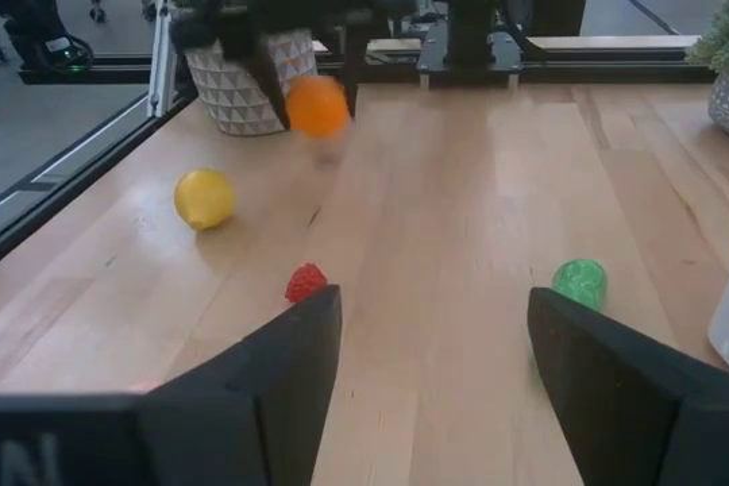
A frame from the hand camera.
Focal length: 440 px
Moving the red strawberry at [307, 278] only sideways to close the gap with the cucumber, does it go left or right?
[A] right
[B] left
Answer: A
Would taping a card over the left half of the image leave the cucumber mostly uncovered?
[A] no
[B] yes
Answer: B
